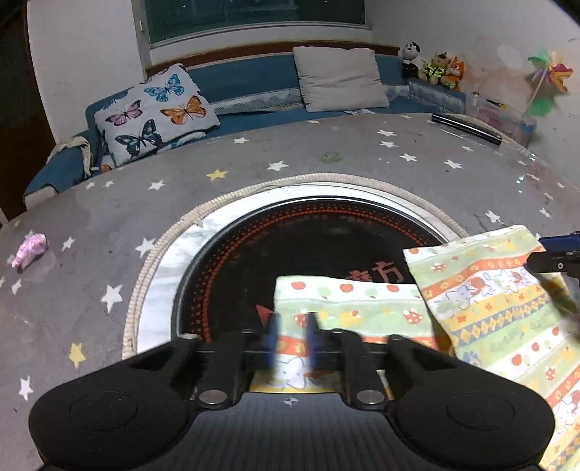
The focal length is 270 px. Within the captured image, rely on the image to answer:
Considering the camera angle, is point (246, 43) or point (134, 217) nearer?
point (134, 217)

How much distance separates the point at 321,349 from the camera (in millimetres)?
98

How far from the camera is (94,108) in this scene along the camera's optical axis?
1.138 meters

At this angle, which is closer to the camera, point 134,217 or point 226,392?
point 226,392

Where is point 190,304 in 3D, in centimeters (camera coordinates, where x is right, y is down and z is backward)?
(-7.8, 3.7, -19.3)

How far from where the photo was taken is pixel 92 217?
280mm

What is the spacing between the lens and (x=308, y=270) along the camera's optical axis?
0.695ft

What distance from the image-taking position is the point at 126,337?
0.550ft

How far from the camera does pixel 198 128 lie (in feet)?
4.125

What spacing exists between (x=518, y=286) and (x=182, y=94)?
1.596 metres

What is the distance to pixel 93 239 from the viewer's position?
249 mm

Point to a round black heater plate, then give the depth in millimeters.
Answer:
[290, 246], 231 millimeters

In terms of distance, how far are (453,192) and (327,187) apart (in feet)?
0.510

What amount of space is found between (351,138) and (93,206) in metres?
0.396

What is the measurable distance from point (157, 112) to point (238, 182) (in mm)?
1268

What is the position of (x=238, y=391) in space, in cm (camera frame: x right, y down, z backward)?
(-1.5, 3.7, -6.5)

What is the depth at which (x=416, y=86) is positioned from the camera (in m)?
1.596

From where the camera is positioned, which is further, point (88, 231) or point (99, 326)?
point (88, 231)
